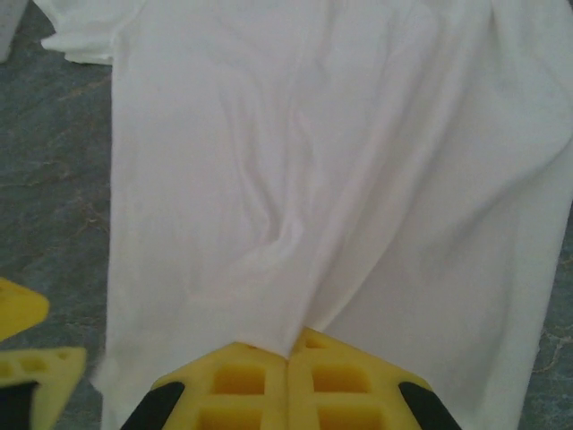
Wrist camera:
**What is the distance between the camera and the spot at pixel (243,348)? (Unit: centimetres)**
~7.8 cm

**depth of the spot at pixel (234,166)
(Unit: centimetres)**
~28.6 cm

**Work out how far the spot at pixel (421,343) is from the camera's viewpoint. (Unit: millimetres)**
~203 mm

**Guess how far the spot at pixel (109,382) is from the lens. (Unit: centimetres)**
~26.0 cm

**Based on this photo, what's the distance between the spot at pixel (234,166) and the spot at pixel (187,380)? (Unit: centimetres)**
~23.2 cm

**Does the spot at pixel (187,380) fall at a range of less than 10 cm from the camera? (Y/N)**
Y

